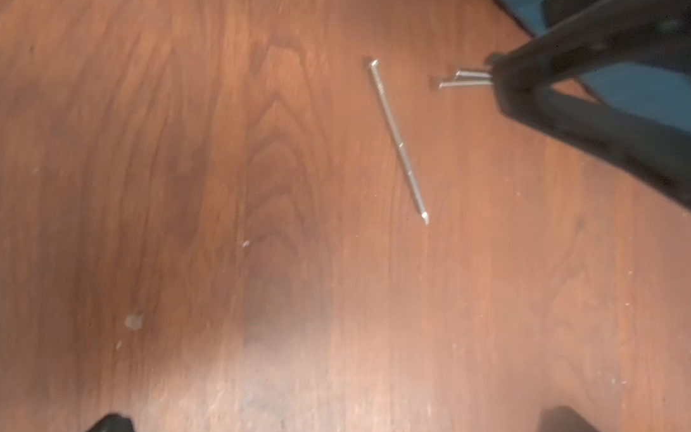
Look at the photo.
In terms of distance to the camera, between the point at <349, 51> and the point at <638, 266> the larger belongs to the point at <638, 266>.
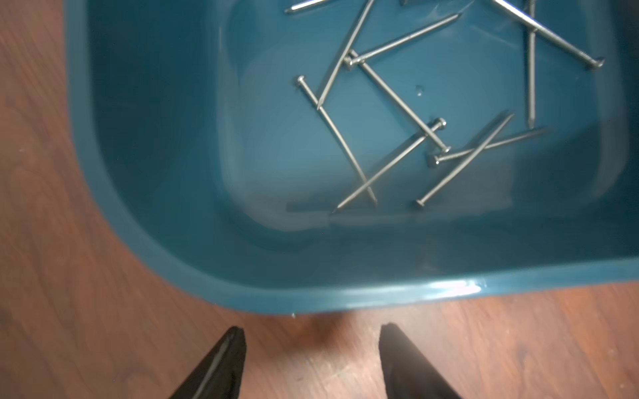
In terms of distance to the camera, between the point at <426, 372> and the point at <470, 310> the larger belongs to the point at <470, 310>.
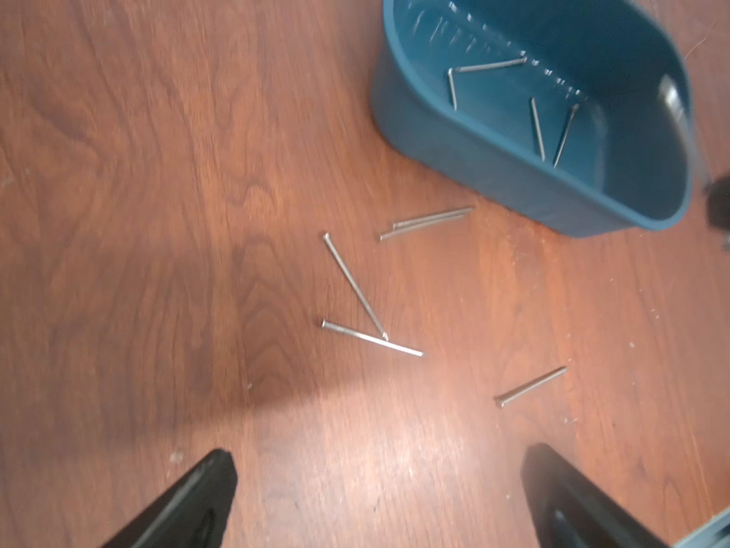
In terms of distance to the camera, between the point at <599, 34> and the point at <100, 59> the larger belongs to the point at <599, 34>.
